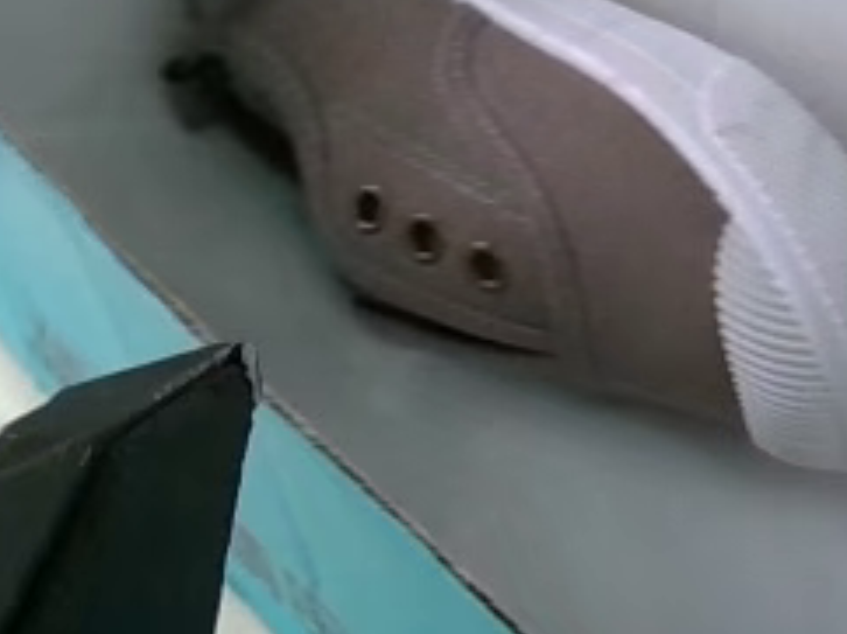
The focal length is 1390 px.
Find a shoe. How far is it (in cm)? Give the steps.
Location: (540, 169)
Opposite edges: (520, 350), (697, 39)
Apparent span = √((697 - 520)² + (350 - 39)²) = 358 px
Actual span ≈ 5.2 cm
Distance from the camera = focal length · actual span / apparent span = 1390 · 5.2 / 358 = 20.2 cm
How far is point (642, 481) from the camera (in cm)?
20.0
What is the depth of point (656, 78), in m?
0.194
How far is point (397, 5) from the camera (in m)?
0.218
